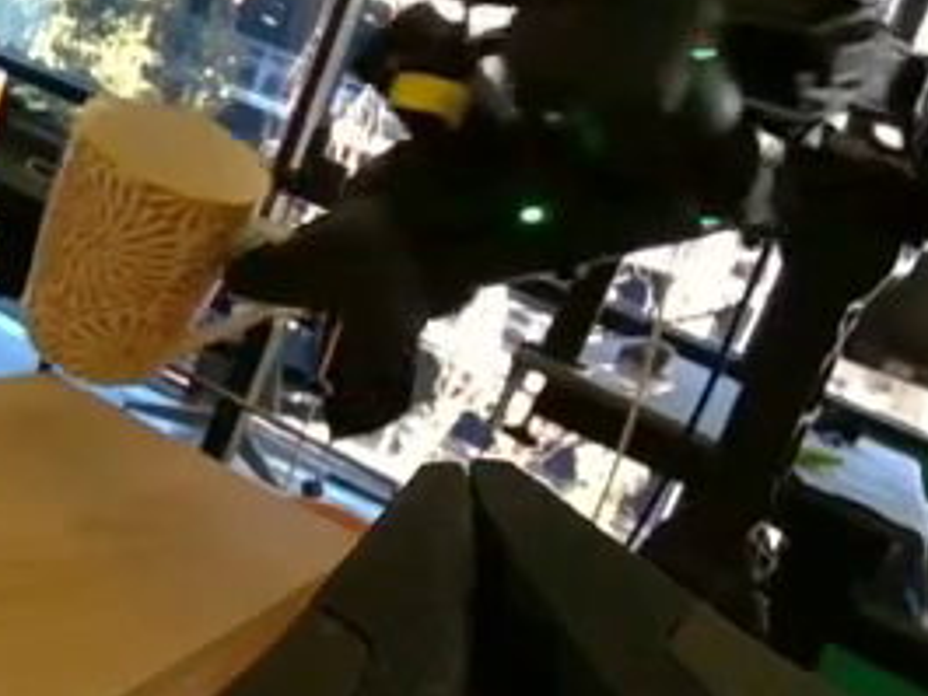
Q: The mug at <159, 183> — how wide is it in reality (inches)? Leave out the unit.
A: 3.0
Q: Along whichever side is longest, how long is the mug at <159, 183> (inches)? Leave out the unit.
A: 4.8
